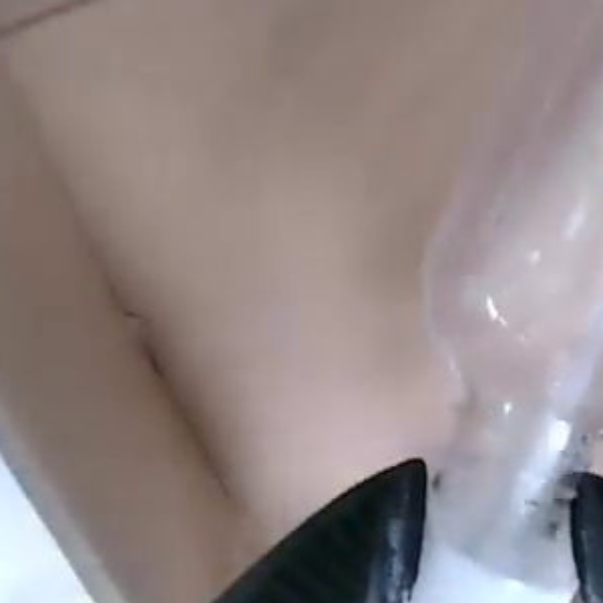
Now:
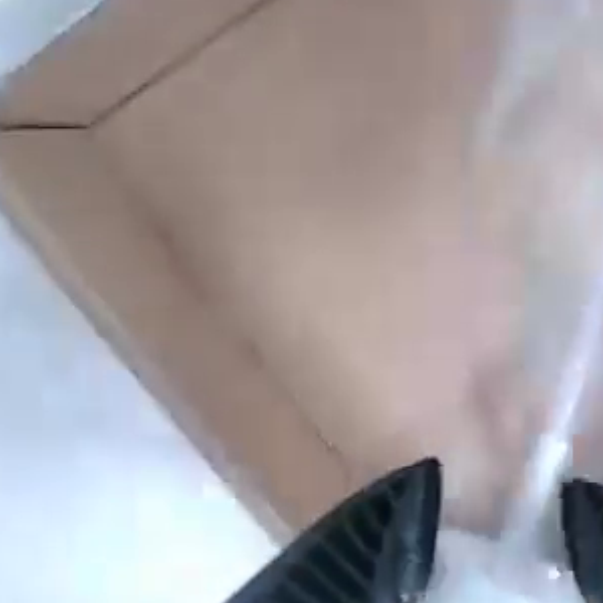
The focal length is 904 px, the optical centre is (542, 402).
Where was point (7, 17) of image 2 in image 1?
out of view
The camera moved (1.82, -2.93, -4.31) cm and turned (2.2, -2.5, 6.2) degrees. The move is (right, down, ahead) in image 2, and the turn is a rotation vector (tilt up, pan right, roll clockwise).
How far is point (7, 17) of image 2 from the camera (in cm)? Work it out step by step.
In image 1: out of view, so can't triangulate
Estimated depth ~ 18.5 cm
